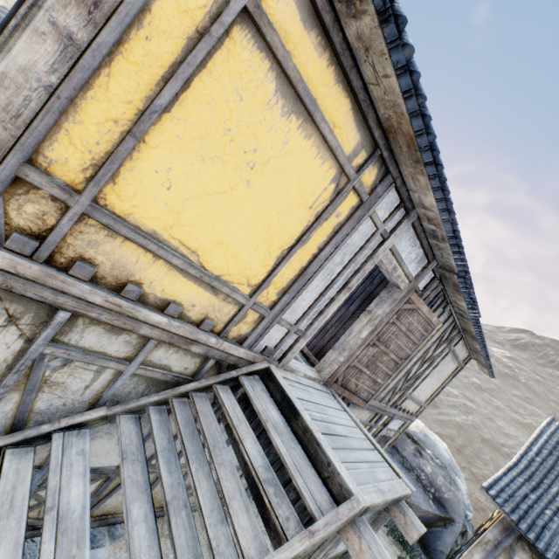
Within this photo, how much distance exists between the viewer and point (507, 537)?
6875 mm

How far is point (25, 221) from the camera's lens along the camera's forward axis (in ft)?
6.06

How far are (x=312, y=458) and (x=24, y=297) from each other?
2.85m

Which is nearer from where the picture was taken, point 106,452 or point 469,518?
point 106,452

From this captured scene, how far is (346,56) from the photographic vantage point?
233cm

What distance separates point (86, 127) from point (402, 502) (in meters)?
4.95

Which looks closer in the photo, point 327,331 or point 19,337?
point 19,337

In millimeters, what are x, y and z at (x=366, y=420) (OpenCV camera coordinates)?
(2206, 3580, 7094)

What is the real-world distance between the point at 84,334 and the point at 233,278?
1.38 meters

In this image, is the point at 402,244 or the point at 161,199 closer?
the point at 161,199

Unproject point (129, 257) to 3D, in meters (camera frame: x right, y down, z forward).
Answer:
(-1.23, -0.18, 2.29)

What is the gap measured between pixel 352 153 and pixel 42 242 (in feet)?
9.15

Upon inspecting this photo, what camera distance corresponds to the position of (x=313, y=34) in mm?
2166

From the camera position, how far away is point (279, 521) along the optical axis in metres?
2.21

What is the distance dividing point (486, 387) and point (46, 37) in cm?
7320

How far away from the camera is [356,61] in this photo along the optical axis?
226cm

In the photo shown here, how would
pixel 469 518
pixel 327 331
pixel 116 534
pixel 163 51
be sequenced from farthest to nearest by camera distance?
1. pixel 469 518
2. pixel 327 331
3. pixel 116 534
4. pixel 163 51

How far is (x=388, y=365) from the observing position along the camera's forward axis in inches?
204

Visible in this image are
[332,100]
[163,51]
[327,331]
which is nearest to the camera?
[163,51]

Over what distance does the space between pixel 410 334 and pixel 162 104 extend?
500 cm

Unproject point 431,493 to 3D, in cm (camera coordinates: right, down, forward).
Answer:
(511, 720, 943)

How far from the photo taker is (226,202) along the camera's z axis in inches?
97.3

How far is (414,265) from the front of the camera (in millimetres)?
4598
